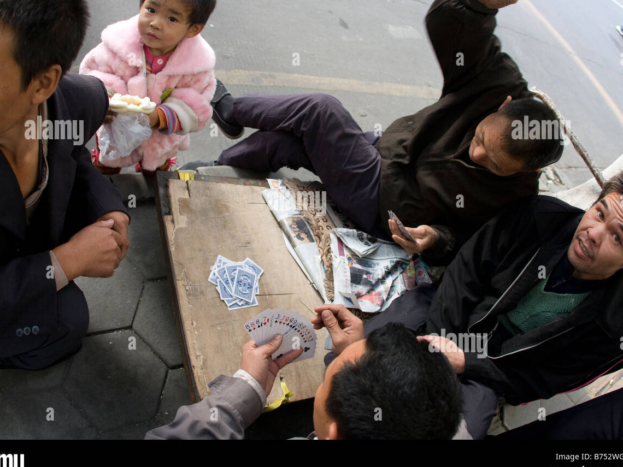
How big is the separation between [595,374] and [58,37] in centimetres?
244

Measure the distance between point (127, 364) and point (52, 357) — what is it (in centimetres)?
34

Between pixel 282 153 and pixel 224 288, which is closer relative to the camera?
pixel 224 288

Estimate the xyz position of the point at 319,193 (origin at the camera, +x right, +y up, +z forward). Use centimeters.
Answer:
(5, 24, 284)

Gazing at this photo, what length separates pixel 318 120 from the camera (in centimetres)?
261

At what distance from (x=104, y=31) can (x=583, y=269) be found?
7.73 feet

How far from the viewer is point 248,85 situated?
12.5ft

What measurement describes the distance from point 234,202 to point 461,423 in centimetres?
155

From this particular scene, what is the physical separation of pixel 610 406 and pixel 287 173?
7.01 ft

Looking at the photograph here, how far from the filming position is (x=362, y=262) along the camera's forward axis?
252 centimetres

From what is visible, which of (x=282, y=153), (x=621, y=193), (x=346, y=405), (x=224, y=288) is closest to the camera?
(x=346, y=405)

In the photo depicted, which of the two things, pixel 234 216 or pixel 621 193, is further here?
pixel 234 216

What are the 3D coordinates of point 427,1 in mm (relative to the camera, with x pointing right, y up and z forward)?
(1467, 2943, 6089)

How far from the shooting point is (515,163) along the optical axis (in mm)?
2093

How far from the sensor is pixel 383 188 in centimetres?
256

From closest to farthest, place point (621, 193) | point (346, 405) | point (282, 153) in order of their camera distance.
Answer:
point (346, 405) → point (621, 193) → point (282, 153)

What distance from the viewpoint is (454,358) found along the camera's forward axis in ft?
6.86

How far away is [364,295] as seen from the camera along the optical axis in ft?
8.01

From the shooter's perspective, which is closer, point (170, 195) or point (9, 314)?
point (9, 314)

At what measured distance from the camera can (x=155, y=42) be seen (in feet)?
7.18

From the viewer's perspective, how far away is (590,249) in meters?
1.88

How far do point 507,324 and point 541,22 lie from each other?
675cm
